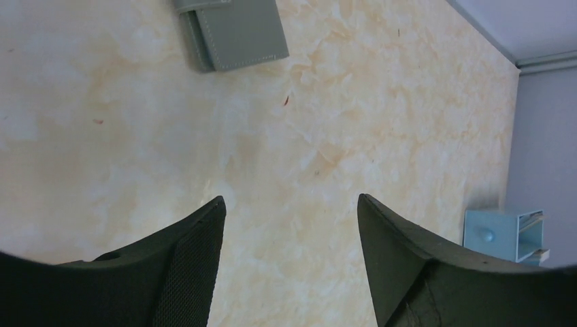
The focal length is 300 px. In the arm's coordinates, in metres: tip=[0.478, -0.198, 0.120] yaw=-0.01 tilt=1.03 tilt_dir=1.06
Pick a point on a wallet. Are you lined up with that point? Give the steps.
Wallet: at (233, 32)
Spot straight below the gripper: (213, 186)
Offset right in the picture ~ 0.004 m
Offset up in the picture ~ 0.110 m
Picture right, in the arm's axes = (cos(yaw), sin(yaw)) = (cos(-0.01), sin(-0.01)) = (1.000, -0.010)
Picture up, in the arm's axes = (-sin(yaw), cos(yaw)) = (0.010, 1.000)
Move = offset right * picture right + offset up * picture up = 0.004 * (1.000, -0.010) + 0.110 * (0.010, 1.000) = (0.005, 0.110) m
New position = tip + move = (0.478, -0.198) + (0.005, 0.110) = (0.483, -0.088) m
Length of the move = sqrt(0.005**2 + 0.110**2) = 0.110 m
Lined up (within 0.02 m)? 0.110 >= 0.02, so no
